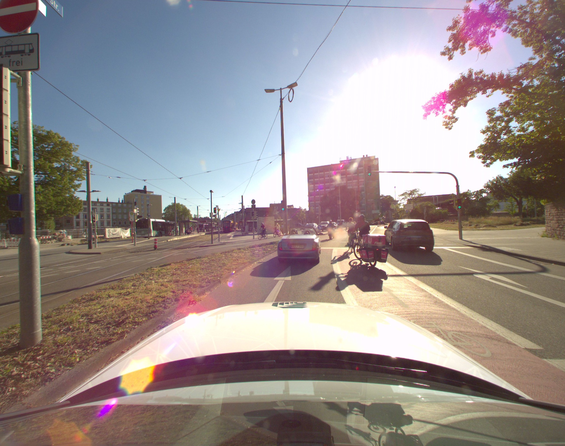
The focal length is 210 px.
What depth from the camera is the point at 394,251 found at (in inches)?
427

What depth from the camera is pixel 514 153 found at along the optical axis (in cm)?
1293

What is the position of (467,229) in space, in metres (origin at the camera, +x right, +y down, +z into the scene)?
(20.67, 0.91, 24.10)

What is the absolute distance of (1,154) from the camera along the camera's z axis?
2.29 m

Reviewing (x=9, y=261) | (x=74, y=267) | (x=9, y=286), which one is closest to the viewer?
(x=9, y=286)

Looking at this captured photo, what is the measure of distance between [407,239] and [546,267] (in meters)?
4.37

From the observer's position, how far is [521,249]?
31.8 ft

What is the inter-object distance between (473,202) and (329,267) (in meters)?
93.0

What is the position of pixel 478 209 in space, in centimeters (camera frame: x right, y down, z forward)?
(6313, -396, 6941)

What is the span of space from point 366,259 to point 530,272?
15.0 ft

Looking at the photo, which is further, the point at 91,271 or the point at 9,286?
the point at 91,271

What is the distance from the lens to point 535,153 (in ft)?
40.2

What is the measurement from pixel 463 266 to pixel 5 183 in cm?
5556

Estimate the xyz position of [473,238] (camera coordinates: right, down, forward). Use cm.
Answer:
(1411, 125, 1598)

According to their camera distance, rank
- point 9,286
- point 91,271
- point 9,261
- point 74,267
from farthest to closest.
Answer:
point 9,261 > point 74,267 > point 91,271 > point 9,286

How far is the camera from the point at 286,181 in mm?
16510

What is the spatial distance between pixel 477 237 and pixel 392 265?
48.9ft

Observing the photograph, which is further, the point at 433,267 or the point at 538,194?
the point at 538,194

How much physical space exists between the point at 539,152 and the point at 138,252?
25522 millimetres

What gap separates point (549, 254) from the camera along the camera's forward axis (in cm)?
846

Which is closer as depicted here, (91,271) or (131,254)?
(91,271)

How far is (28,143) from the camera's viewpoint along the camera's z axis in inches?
99.3

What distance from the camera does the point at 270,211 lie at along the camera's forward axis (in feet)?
239
